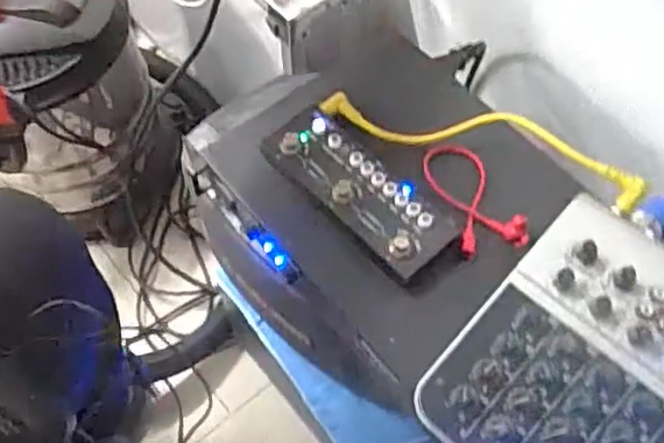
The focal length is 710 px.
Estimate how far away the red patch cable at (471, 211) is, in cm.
54.3
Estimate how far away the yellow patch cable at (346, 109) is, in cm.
53.5
